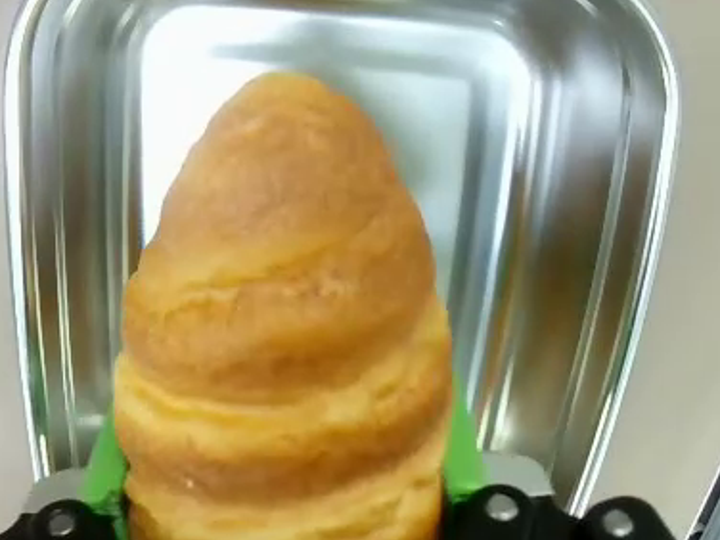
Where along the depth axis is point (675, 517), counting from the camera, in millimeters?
That's 236 mm.

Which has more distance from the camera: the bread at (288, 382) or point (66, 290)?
Point (66, 290) is the more distant one.

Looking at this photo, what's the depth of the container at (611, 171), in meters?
I'd estimate 0.147 m.

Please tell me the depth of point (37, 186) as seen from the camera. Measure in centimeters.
It's about 11.6 cm away.

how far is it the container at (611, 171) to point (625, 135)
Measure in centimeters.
That's roughly 1.0 cm.

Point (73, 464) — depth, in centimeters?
Looks like 14.1 cm.

